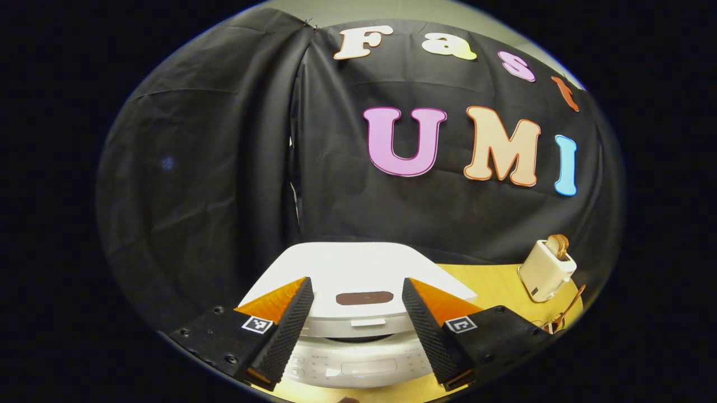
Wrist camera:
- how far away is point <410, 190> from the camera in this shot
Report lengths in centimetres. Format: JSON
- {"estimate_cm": 60.8}
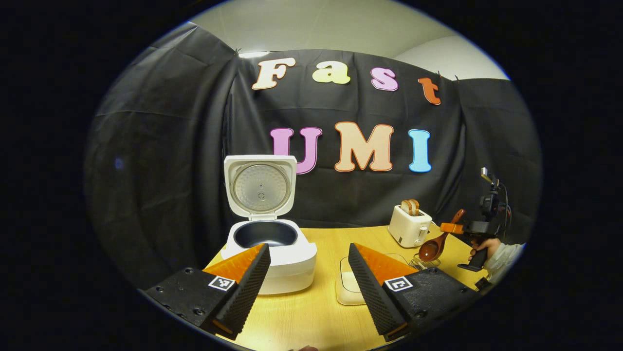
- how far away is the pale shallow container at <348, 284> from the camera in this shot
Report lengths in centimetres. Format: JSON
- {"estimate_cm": 33.0}
